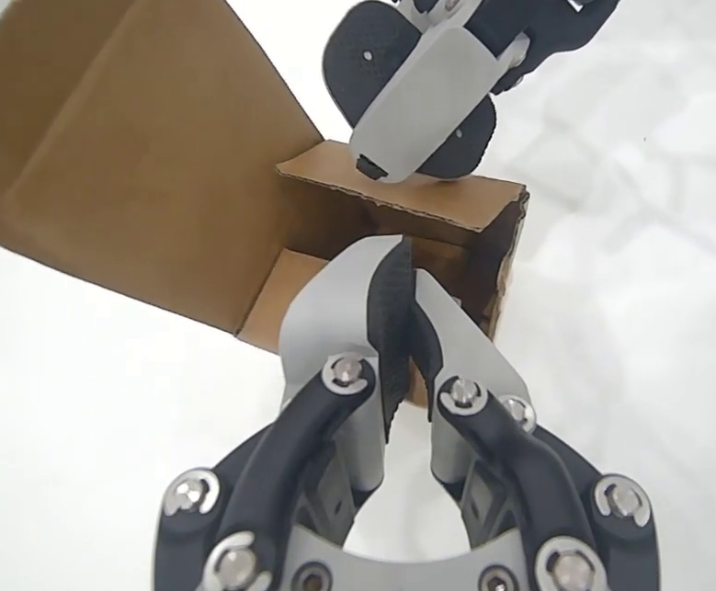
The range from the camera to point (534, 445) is 76 millimetres.
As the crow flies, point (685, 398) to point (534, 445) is 162 millimetres.
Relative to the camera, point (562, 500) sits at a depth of 69 millimetres.
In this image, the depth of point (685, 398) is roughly 185 millimetres.
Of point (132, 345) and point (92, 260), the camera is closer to point (92, 260).
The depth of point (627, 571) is 65 millimetres.
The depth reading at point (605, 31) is 244 millimetres.
